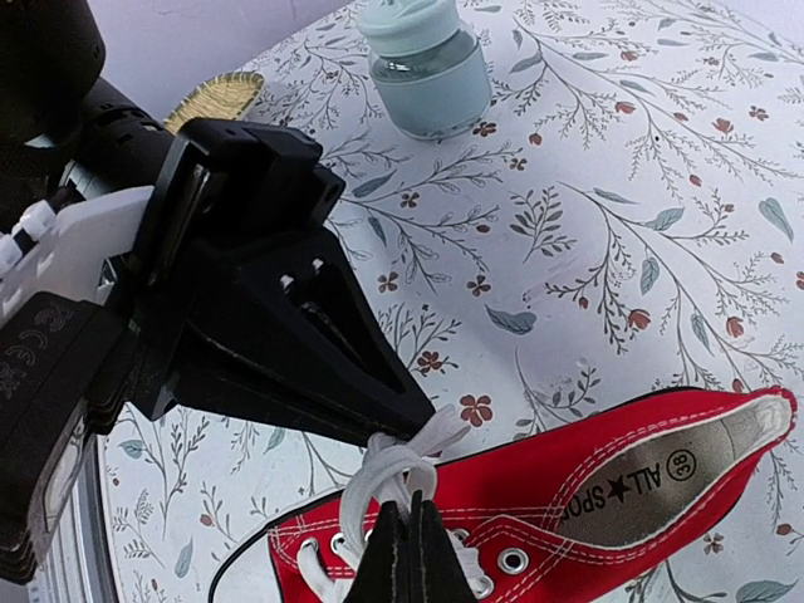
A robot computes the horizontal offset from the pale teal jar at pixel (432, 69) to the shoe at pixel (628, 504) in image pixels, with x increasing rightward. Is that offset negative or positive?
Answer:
positive
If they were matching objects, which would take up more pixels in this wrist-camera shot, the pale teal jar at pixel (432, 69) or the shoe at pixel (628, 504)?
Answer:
the shoe
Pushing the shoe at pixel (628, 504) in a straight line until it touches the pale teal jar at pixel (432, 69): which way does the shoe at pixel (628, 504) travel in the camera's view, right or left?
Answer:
left
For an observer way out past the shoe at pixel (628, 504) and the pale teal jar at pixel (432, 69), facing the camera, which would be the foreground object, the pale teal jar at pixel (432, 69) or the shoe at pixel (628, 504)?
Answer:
the pale teal jar
